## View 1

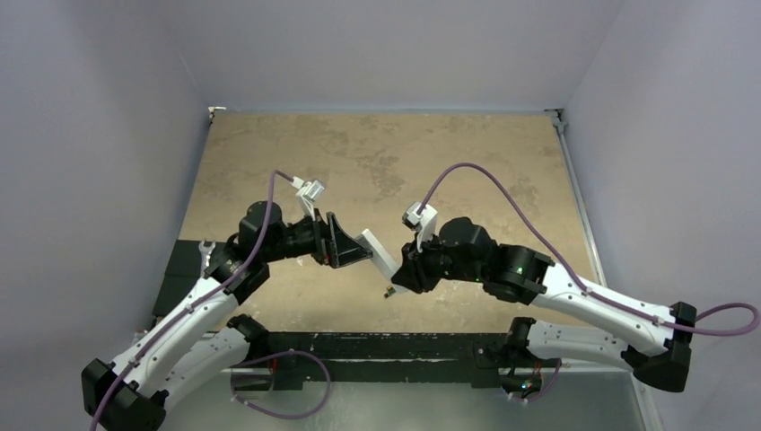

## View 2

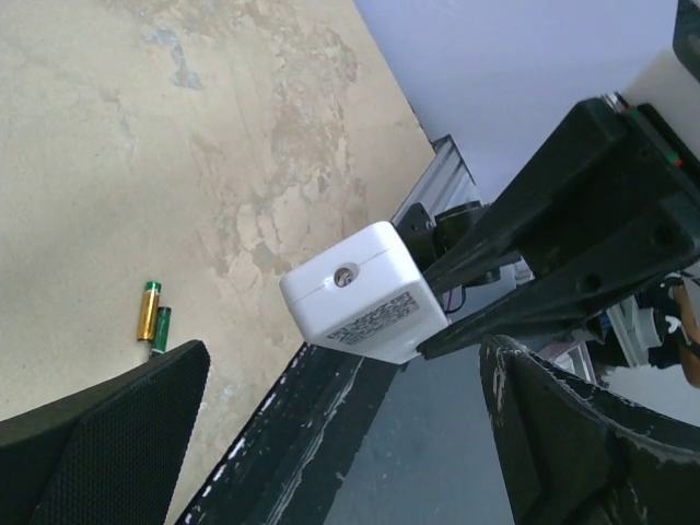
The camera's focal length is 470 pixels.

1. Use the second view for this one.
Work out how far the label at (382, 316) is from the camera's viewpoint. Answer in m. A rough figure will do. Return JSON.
{"estimate_m": 0.14}
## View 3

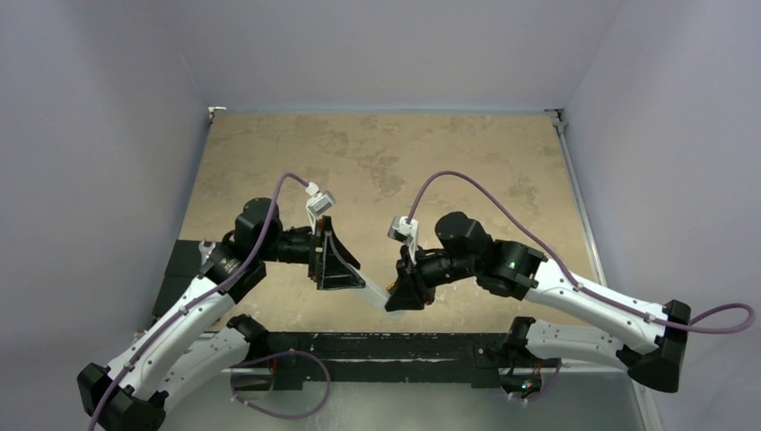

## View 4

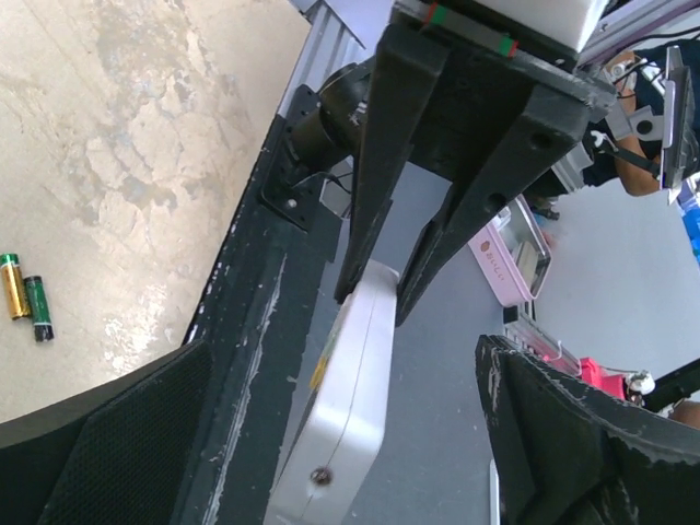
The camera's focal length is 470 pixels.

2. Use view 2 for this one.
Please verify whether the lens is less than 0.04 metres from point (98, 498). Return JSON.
{"estimate": false}
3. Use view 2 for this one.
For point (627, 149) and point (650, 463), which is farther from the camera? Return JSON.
{"estimate": "point (627, 149)"}
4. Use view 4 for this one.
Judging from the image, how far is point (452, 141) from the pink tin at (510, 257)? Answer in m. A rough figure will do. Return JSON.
{"estimate_m": 0.65}
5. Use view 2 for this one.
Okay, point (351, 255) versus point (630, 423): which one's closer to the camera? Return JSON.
{"estimate": "point (630, 423)"}
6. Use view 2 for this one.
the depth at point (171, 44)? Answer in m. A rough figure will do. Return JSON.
{"estimate_m": 0.41}
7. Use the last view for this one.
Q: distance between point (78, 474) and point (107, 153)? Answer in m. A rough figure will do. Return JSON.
{"estimate_m": 0.37}
